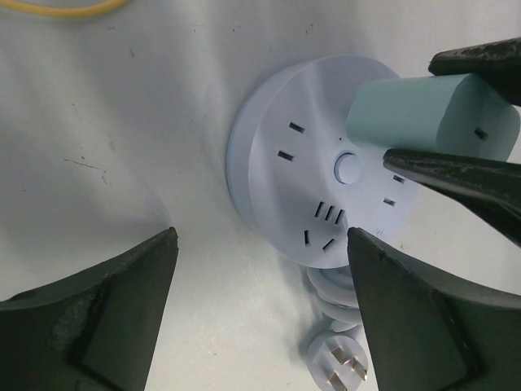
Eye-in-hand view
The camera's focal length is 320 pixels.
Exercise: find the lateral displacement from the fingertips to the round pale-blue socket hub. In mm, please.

right: 27

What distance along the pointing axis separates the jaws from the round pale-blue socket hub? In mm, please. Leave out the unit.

17

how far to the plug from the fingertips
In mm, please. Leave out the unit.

102

